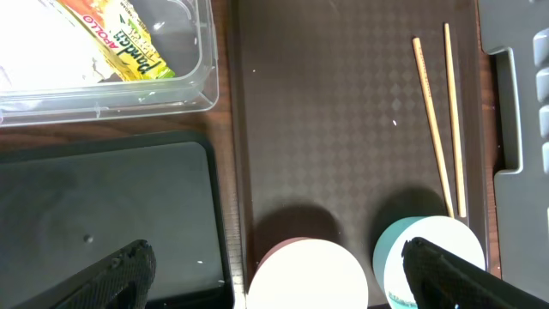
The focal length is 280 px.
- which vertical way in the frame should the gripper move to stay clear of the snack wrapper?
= down
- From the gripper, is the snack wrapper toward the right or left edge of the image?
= left
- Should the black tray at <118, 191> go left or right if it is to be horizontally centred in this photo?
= right
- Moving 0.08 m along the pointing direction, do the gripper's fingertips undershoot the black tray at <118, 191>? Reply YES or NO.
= YES
